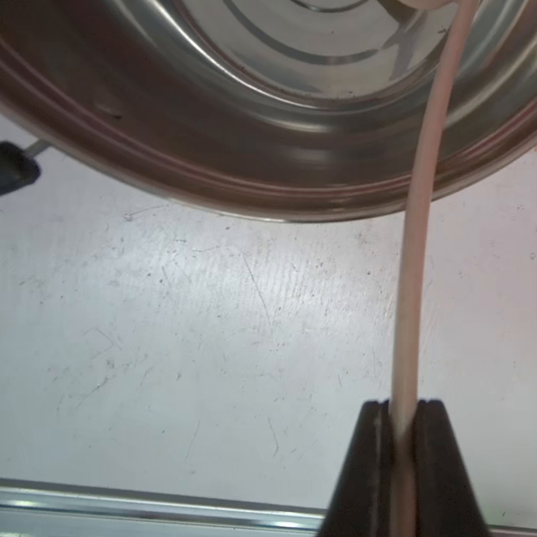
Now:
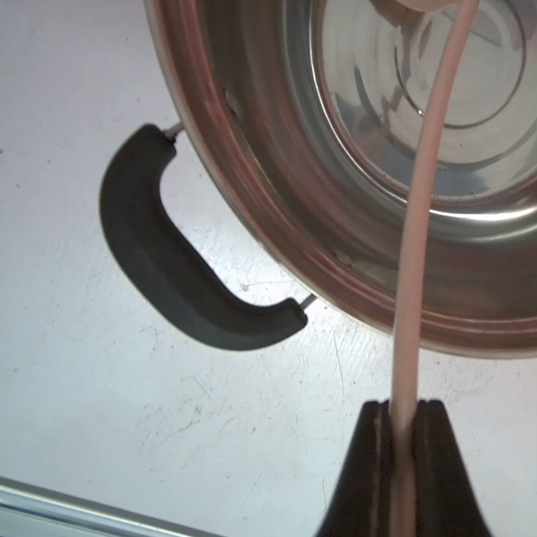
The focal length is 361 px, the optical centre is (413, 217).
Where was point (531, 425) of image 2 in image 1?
[485, 327]
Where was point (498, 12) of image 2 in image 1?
out of view
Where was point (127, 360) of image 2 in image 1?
[14, 319]
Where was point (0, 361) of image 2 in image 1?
out of view
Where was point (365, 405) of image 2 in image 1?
on the gripper
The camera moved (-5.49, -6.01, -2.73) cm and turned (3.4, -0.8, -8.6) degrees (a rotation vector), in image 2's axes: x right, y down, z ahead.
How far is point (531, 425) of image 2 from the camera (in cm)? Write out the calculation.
Match in image 1: (485, 327)
Lens distortion: small, but non-square pixels can throw off triangulation
Depth: about 31.1 cm
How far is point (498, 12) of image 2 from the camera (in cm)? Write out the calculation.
Match in image 1: out of view, so can't triangulate
Depth: about 23.3 cm
